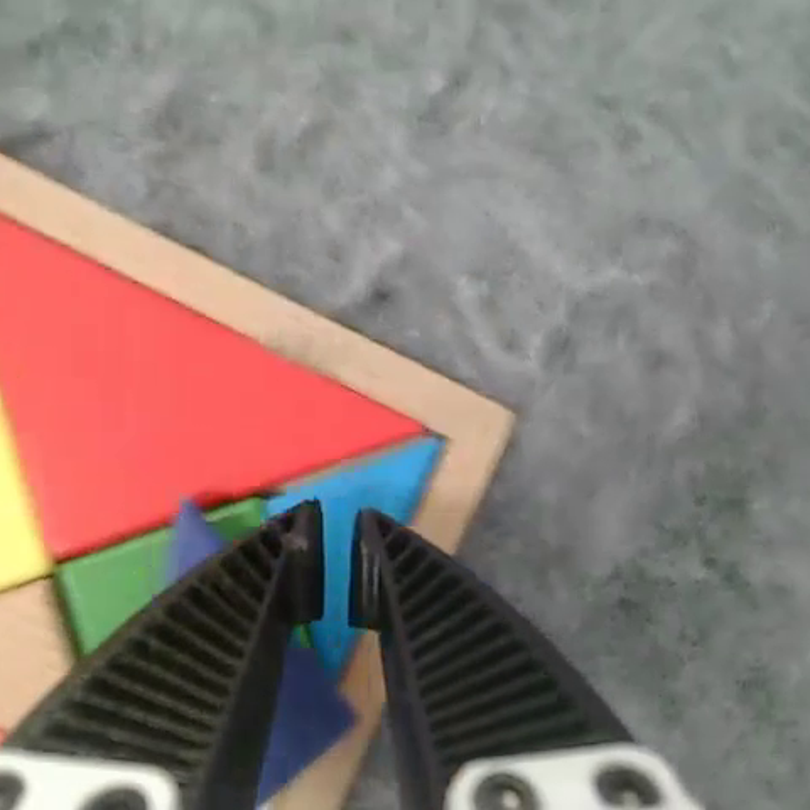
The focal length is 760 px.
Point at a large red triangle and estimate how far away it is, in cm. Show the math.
Location: (144, 405)
Opposite edges: (62, 557), (187, 307)
Span in pixels = √((187 - 62)² + (557 - 307)²) = 280 px
Actual span ≈ 4.9 cm
Distance = focal length · actual span / span in pixels = 760 · 4.9 / 280 = 13.3 cm
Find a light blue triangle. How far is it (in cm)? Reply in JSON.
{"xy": [388, 481], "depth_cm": 14.4}
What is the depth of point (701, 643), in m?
0.159
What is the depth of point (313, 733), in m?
0.133
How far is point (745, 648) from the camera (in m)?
0.160
